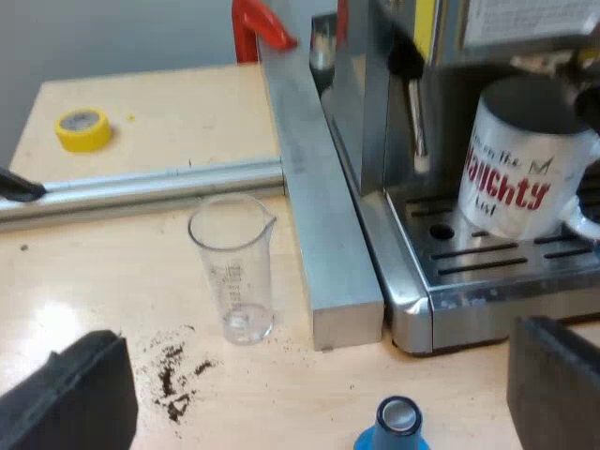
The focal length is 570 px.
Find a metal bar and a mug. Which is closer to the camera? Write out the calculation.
Metal bar: at (76, 201), depth ≈ 54.0 cm
Mug: at (530, 154), depth ≈ 37.0 cm
Comparison: 37.0 < 54.0
Answer: mug
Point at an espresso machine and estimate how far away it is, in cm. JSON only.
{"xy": [480, 272], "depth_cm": 40.9}
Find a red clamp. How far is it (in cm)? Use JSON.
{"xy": [253, 19], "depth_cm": 67.8}
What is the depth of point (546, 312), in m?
0.410
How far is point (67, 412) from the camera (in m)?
0.094
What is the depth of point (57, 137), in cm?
62.2
